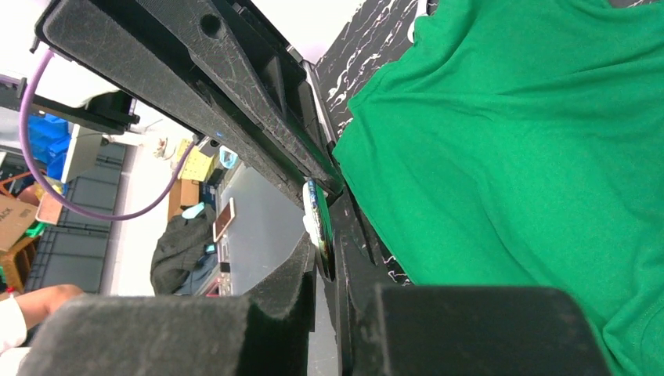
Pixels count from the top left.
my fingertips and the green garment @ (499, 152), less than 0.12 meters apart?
No.

